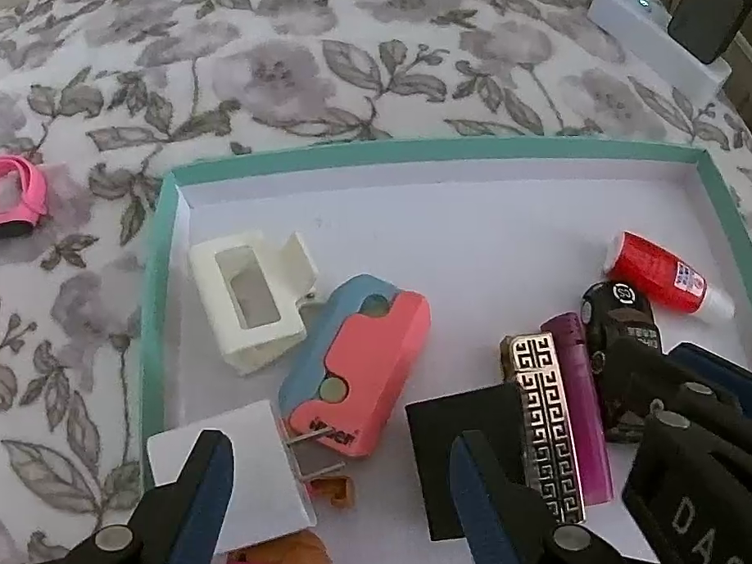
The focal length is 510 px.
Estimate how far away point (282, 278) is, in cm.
20.3
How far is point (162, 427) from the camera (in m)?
0.19
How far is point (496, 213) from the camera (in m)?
0.24
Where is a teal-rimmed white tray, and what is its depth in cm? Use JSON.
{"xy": [160, 275], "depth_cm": 20.9}
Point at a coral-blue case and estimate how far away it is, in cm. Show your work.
Location: (357, 366)
Endpoints: (316, 441), (391, 283)
Span in the image = sqrt((391 - 316)**2 + (441 - 283)**2) = 175 px
True span ~ 7.0 cm
Depth = focal length * true span / span in the image = 510 * 7.0 / 175 = 20.4 cm
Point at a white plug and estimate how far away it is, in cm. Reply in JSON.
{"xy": [257, 479], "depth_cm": 14.2}
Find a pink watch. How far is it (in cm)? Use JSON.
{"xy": [5, 197], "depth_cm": 25.4}
